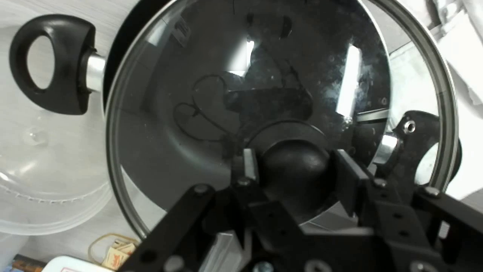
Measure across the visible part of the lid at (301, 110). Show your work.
True span ≈ 23.7 cm
Edge pixels: (107, 107), (455, 114)
Span in the image = √((455 − 107)² + (114 − 107)²) = 348 px
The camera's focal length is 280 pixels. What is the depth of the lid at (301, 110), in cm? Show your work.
Depth = focal length × true span ÷ span in the image = 280 × 23.7 ÷ 348 = 19.1 cm
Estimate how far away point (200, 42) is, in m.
0.181
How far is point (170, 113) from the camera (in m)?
0.194
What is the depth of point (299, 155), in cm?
14.6
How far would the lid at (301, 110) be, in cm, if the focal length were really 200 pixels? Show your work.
Depth = focal length × true span ÷ span in the image = 200 × 23.7 ÷ 348 = 13.6 cm
